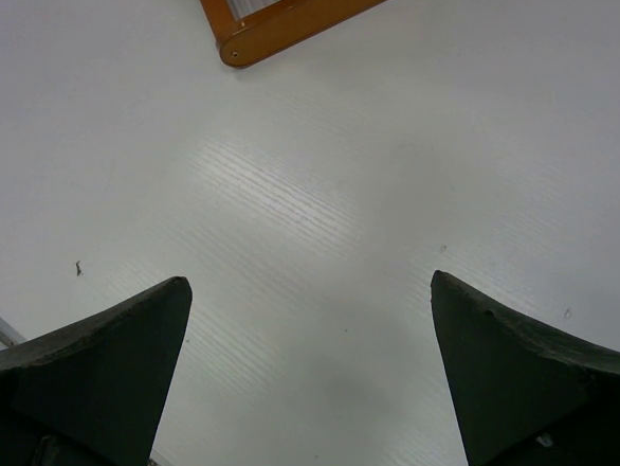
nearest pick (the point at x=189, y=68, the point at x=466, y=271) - the point at x=466, y=271
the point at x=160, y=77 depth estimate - 36.6 cm
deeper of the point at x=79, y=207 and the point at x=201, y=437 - the point at x=79, y=207
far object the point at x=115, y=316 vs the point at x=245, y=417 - the point at x=245, y=417
